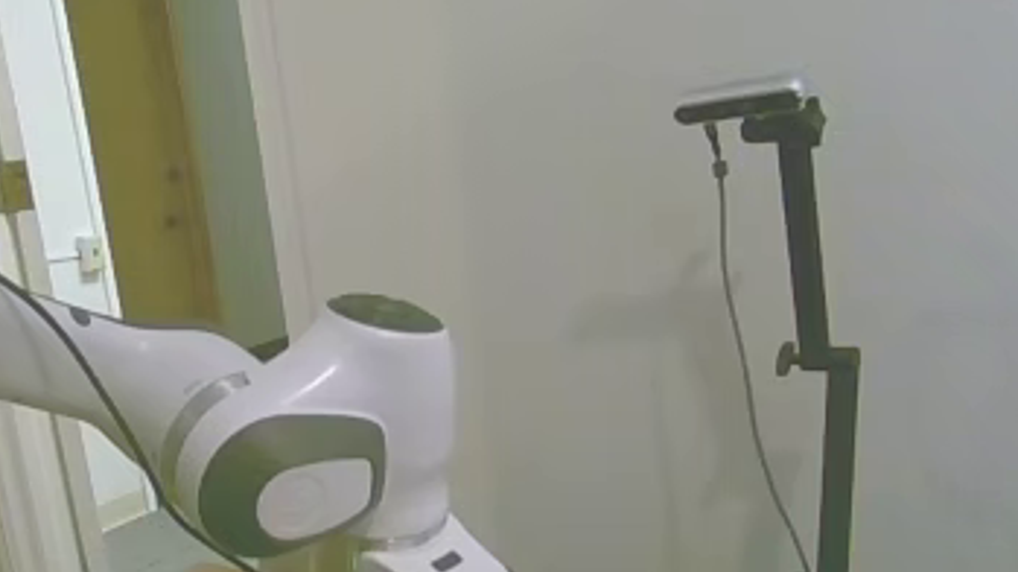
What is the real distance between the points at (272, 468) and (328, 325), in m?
0.093
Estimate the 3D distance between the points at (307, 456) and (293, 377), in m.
0.047
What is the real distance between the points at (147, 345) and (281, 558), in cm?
18.5
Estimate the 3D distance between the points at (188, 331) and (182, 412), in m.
0.084
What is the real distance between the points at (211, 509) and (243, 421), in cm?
4.9
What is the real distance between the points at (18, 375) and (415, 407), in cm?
21.7
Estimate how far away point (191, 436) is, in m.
0.607
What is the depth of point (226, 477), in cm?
58.9
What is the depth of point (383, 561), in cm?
67.3
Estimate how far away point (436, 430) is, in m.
0.655
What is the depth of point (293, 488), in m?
0.601
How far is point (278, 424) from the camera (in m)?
0.594
